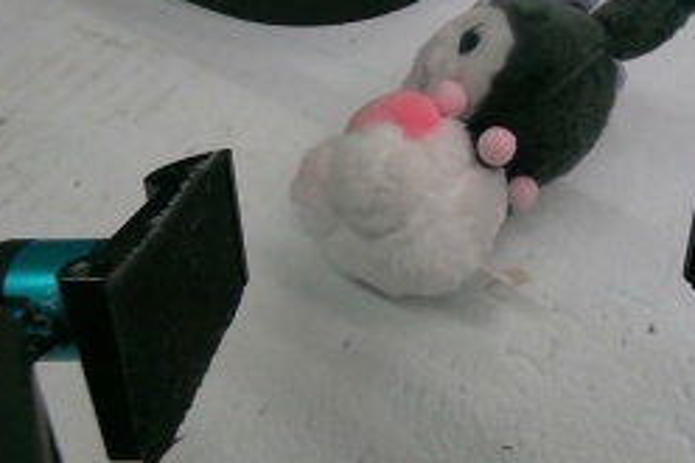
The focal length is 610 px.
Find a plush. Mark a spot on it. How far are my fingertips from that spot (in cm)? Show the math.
Where the fingertips would meet: at (465, 253), depth: about 11.2 cm
Plush: at (444, 155), depth: about 15.3 cm
Forward = object depth - fingertip depth = 15.3 - 11.2 = 4.1 cm
Right of the fingertips: about -0.2 cm
Down from the fingertips: about -2.2 cm
Distance = sqrt(forward^2 + right^2 + down^2) = sqrt(4.1^2 + (-0.2)^2 + (-2.2)^2) = 4.7 cm
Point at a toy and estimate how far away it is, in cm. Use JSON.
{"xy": [531, 51], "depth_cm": 16.1}
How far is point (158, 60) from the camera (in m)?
0.25
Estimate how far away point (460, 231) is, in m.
0.15
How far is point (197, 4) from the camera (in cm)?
27.0
